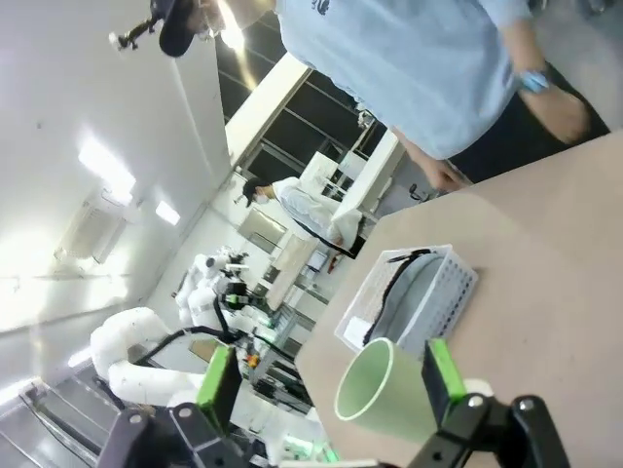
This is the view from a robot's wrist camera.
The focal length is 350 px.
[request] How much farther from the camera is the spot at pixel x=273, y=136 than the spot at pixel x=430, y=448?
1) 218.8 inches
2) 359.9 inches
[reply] 1)
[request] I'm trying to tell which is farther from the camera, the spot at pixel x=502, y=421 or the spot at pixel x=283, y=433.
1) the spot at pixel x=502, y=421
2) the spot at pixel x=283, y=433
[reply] 2)
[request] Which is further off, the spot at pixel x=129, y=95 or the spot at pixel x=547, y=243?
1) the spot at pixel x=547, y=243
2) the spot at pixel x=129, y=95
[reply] 2)
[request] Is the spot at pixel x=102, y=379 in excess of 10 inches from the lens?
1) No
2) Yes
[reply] 2)
